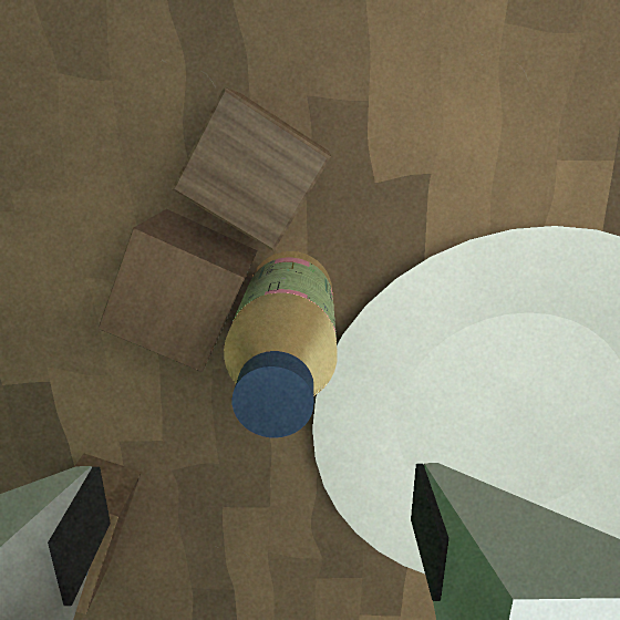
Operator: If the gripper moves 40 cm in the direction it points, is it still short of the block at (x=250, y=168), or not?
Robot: No.
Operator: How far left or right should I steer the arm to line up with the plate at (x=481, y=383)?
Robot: Right 12.4 cm.
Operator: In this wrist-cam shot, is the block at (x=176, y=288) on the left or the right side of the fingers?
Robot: Left.
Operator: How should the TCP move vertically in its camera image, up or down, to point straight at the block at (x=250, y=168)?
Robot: Up.
